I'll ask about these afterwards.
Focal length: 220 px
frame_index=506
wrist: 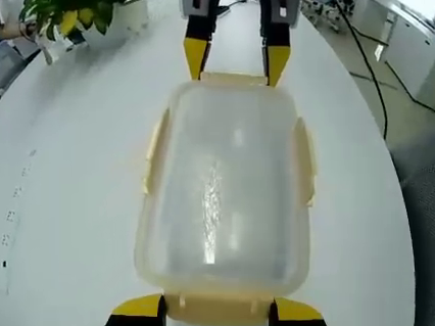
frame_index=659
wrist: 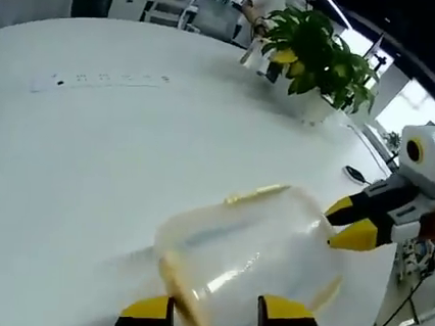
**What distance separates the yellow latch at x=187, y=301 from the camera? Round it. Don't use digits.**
Four inches

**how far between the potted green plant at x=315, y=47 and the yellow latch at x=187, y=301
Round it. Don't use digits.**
Twenty-three inches

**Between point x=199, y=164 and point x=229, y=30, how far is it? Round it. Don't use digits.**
Ninety-three inches

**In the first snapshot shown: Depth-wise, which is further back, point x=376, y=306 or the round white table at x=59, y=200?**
The round white table at x=59, y=200

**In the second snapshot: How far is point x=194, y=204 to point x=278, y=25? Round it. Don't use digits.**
Twenty-two inches

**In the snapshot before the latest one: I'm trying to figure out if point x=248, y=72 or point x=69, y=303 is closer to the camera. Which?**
Point x=69, y=303

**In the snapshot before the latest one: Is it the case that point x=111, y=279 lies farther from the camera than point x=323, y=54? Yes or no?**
No

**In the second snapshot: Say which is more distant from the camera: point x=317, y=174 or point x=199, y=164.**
Point x=317, y=174

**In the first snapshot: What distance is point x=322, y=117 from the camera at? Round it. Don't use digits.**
Eleven inches

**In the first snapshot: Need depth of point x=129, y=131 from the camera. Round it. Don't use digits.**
Eleven inches

